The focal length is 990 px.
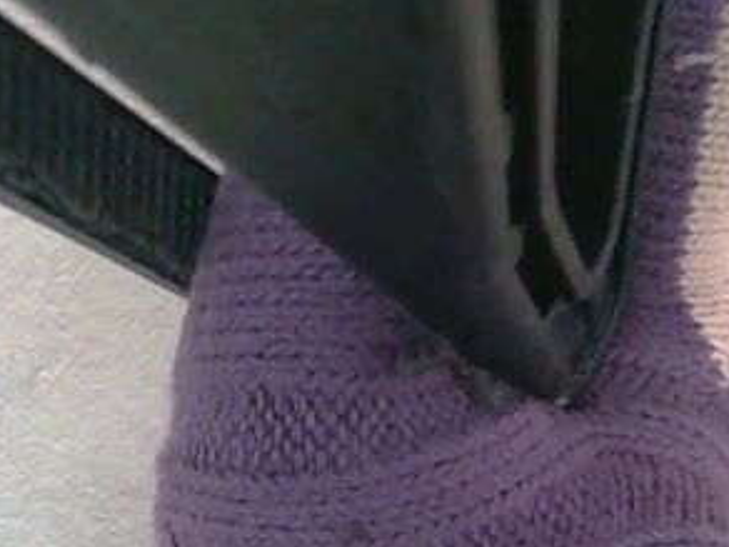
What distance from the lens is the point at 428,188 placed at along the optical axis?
1.87 inches

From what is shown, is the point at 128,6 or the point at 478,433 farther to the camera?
the point at 478,433

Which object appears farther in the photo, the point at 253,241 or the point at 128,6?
the point at 253,241

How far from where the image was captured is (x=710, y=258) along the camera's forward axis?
0.275 feet

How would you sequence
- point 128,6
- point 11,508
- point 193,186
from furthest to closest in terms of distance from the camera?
point 11,508 → point 193,186 → point 128,6

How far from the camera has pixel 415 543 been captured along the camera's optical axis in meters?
0.07

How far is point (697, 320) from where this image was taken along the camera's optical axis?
8.3 cm

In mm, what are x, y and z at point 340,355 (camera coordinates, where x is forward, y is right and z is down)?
(73, -2, 6)

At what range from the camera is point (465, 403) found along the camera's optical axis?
7.3 centimetres

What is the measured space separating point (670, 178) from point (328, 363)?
33 millimetres

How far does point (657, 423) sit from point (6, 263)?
0.08m

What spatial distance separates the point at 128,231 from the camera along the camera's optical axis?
2.67 inches

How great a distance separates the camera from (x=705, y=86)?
0.08 metres

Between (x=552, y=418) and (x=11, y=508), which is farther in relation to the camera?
(x=11, y=508)

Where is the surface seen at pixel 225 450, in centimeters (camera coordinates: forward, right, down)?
(7.4, -1.0, 1.3)

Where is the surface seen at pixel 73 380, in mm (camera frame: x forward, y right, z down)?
(115, -33, 13)

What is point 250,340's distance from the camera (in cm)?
7.4

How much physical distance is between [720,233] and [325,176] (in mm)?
48

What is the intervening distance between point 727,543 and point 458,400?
0.03m

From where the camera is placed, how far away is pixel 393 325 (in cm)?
7.3

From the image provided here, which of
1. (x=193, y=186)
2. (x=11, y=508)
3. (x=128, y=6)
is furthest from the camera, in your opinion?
(x=11, y=508)

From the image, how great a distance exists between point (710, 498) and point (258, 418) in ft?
0.12

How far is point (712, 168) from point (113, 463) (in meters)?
0.07
